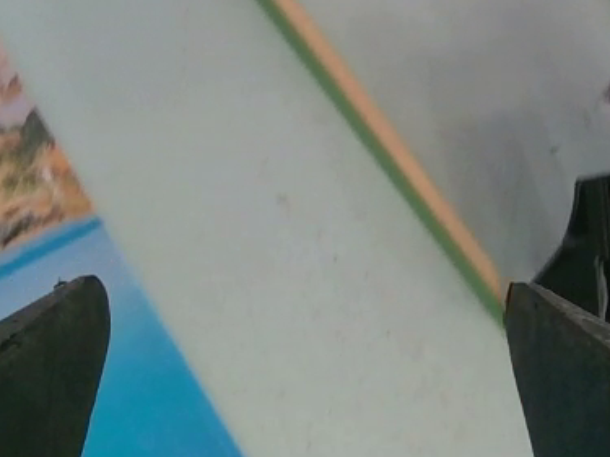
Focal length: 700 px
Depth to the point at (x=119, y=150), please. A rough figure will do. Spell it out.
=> Forty-five centimetres
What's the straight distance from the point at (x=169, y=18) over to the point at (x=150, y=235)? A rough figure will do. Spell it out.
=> Sixteen centimetres
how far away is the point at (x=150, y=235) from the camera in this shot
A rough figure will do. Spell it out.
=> Forty-four centimetres
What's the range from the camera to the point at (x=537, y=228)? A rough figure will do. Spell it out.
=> Fifty-four centimetres
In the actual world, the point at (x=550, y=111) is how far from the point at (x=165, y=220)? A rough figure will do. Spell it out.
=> Thirty-three centimetres
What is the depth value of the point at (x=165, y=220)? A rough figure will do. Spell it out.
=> Forty-five centimetres
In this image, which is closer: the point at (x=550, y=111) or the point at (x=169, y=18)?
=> The point at (x=169, y=18)
